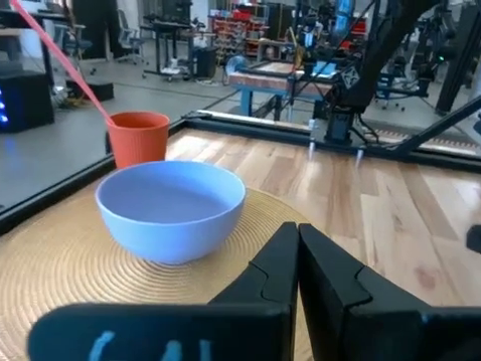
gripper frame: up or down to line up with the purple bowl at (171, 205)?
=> Down.
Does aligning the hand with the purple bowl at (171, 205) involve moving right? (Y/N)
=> N.
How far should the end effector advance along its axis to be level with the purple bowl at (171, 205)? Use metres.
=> 0.269 m.
